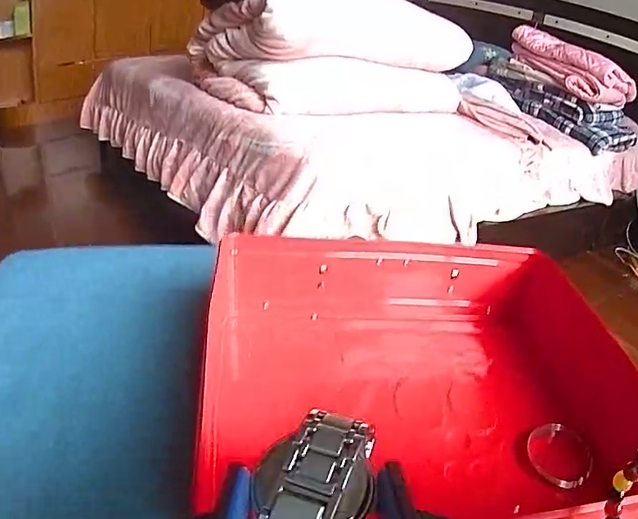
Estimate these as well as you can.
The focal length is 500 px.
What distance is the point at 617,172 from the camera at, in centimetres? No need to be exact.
roughly 168 cm
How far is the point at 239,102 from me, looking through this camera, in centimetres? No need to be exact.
roughly 115 cm
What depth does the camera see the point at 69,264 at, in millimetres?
roughly 414 mm
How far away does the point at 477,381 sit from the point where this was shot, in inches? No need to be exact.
roughly 13 in
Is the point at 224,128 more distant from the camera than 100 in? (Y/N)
N
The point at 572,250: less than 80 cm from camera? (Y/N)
N
